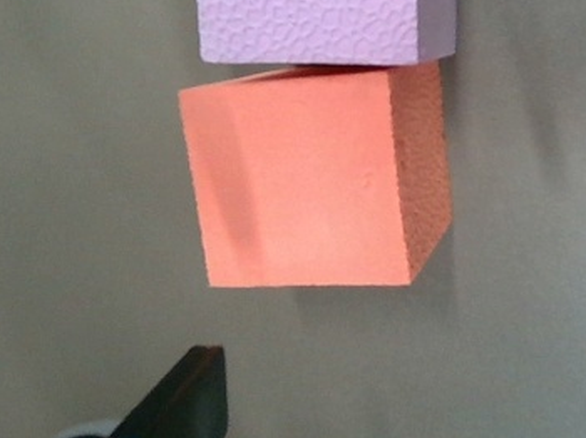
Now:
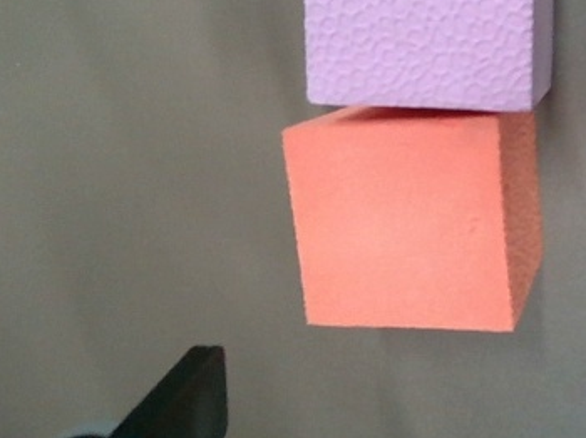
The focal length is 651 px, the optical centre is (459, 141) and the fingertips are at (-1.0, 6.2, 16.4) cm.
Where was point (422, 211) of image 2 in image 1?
[317, 168]
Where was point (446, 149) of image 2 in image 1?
[338, 105]
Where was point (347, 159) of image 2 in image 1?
[242, 118]
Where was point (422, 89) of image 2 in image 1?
[313, 45]
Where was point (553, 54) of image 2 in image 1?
[456, 20]
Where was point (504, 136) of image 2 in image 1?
[397, 92]
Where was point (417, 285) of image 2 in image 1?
[315, 242]
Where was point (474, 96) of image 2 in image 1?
[363, 50]
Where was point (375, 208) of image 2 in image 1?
[272, 166]
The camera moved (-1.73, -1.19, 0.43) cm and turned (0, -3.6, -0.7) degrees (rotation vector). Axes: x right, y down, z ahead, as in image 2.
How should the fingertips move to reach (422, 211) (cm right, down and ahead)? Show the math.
Match in image 1: (317, 168)
Lens distortion: small
Without the rotation = (317, 168) rotated by (0, 3.6, 0.7) degrees = (359, 166)
Parallax in x = 359 - 422 = -63 px
Pixels from centre = 359 - 459 = -100 px
Depth = (focal length · move right - pixels from centre · move ahead) / parallax = (651 · (-1.73) - (-100) · 0.43) / (-63) = (-1126.23 - (-43)) / (-63) = -1083.23 / (-63) = 17.2 cm
Right of the camera = (x - centre x) · depth / focal length = (422 - 459) · 17.2 / 651 = -1.0 cm
Down from the camera = (y - centre y) · depth / focal length = (211 - 141) · 17.2 / 651 = 1.8 cm
Offset = (right, down, depth) - fingertips = (-1.0, 1.8, 17.2) - (-1.0, 6.2, 16.4) = (0.0, -4.4, 0.8) cm
If I closed now, would that point be between the fingertips? no
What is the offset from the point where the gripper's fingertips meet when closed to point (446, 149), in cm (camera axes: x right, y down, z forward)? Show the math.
Match in image 1: (338, 105)
Lens distortion: small
Without the rotation = (338, 105) rotated by (0, 3.6, 0.7) degrees = (380, 104)
Parallax in x = 380 - 446 = -66 px
Pixels from centre = 380 - 459 = -79 px
Depth = (focal length · move right - pixels from centre · move ahead) / parallax = (651 · (-1.73) - (-79) · 0.43) / (-66) = (-1126.23 - (-33.97)) / (-66) = -1092.26 / (-66) = 16.5 cm
Right of the camera = (x - centre x) · depth / focal length = (446 - 459) · 16.5 / 651 = -0.3 cm
Down from the camera = (y - centre y) · depth / focal length = (149 - 141) · 16.5 / 651 = 0.2 cm
Offset = (right, down, depth) - fingertips = (-0.3, 0.2, 16.5) - (-1.0, 6.2, 16.4) = (0.7, -6.0, 0.1) cm
If I closed now, would that point be between the fingertips? no
